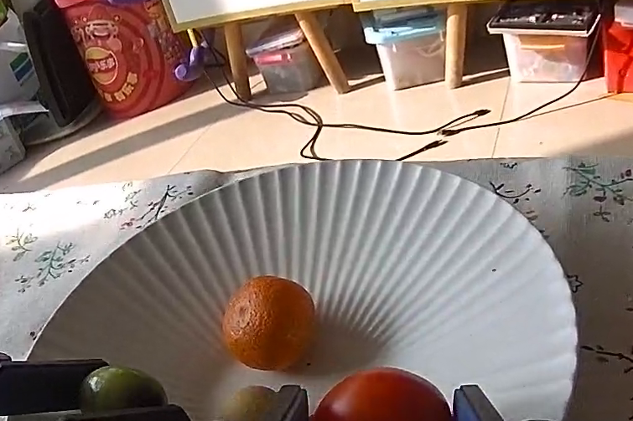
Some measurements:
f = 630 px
1. If a sideways scanning beam hits the green fruit seen at <122, 388> after the orange seen at <268, 321>, is it travelling toward the right or left?
left
2. If the image is covered over from the top downward, is the green fruit seen at <122, 388> hidden before the orange seen at <268, 321>?
no
3. Which side of the green fruit seen at <122, 388>, right or left from the camera's view, is nearer to the orange seen at <268, 321> for a hand to reach in?
right
4. If a banner gradually covered the image from the bottom up, which of the orange seen at <268, 321> or the green fruit seen at <122, 388> would be hidden first?
the green fruit
